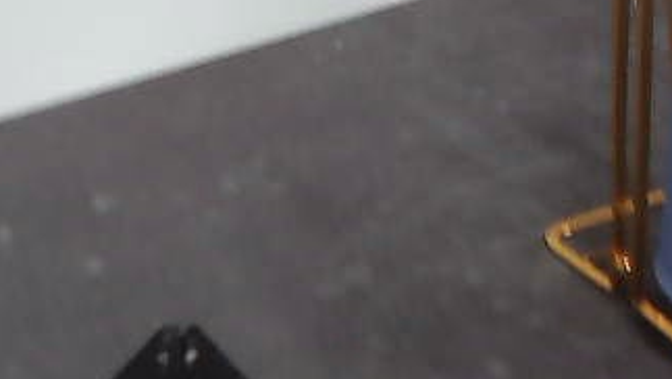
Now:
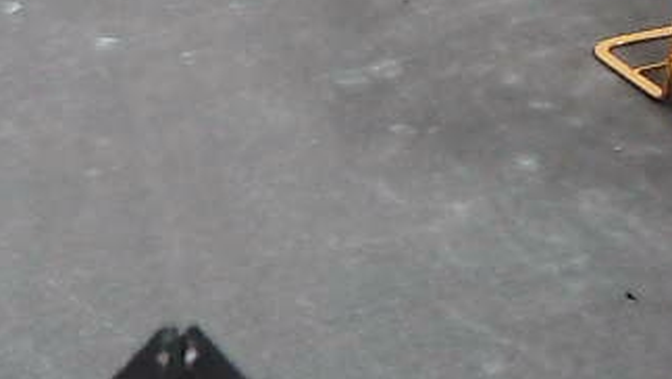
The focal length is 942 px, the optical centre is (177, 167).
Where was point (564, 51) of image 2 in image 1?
[518, 241]
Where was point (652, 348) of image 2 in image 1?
out of view
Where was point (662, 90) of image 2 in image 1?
[610, 280]
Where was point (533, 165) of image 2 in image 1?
[504, 372]
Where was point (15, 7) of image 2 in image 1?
[7, 234]
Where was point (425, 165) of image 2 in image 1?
out of view
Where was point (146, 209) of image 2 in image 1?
out of view
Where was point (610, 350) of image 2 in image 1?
out of view
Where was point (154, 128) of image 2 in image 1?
hidden
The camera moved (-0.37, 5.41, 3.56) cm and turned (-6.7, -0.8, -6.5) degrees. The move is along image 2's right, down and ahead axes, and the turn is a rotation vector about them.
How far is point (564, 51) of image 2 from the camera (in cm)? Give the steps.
Match in image 1: (518, 241)
Lens distortion: small
Corrected for the turn = (518, 241) rotated by (6.7, 0.8, 6.5) degrees = (527, 170)
Shift in y = 170 - 51 = 119 px
Pixels from centre = 170 - 167 = 3 px
Depth = (focal length * move down - pixels from centre * move ahead) / shift = (942 * 5.41 - 3 * 3.56) / 119 = (5096.22 - 10.68) / 119 = 5085.54 / 119 = 42.7 cm
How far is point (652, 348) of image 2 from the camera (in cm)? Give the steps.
Match in image 1: out of view, so can't triangulate
Depth ≈ 27.7 cm
